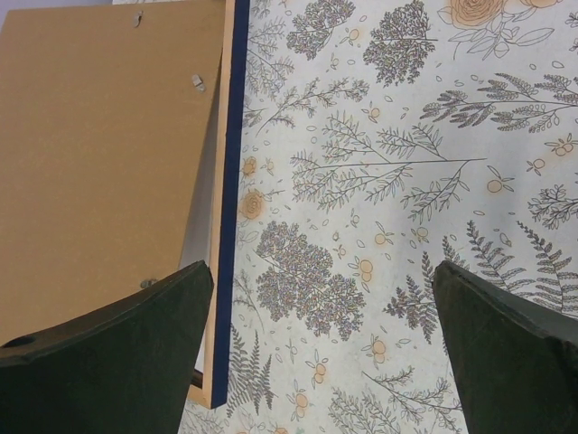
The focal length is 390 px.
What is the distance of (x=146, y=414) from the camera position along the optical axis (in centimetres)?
9.9

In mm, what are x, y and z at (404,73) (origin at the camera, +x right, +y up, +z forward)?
(85, 105, 281)

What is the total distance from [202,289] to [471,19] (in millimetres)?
243

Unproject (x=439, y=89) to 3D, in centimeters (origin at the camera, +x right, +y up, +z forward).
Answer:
(10.4, 8.8, 26.1)

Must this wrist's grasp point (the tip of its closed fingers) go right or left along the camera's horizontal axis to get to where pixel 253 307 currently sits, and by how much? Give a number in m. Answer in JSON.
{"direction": "left", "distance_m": 0.046}

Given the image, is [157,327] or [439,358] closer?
[157,327]

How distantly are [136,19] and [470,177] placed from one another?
399 mm

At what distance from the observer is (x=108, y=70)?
438 millimetres

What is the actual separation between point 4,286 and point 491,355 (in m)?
0.445

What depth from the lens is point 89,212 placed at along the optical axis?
0.394 m

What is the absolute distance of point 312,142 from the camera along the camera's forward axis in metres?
0.338

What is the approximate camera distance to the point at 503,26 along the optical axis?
0.234m

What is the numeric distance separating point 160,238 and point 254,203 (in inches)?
3.58

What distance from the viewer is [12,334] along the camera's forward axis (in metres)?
0.381

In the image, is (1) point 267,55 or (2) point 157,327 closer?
(2) point 157,327

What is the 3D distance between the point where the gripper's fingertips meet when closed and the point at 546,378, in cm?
8.8

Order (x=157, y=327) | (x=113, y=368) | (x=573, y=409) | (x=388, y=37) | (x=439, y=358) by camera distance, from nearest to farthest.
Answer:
(x=573, y=409), (x=113, y=368), (x=157, y=327), (x=439, y=358), (x=388, y=37)

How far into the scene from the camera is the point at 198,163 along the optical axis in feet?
1.232

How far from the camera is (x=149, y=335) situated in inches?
3.97

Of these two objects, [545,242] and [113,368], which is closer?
[113,368]

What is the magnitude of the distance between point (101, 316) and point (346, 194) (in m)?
0.236

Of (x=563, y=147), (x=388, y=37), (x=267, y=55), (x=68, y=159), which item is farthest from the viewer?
(x=68, y=159)

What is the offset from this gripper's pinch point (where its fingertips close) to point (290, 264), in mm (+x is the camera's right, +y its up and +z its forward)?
(-11, -22, 198)

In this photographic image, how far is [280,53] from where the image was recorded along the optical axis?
0.373m

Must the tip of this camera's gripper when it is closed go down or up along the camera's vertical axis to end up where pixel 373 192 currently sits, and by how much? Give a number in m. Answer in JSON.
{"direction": "up", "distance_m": 0.039}

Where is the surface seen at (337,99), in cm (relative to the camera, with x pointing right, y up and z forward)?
(4.1, 9.7, 32.3)

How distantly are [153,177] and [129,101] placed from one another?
0.312ft
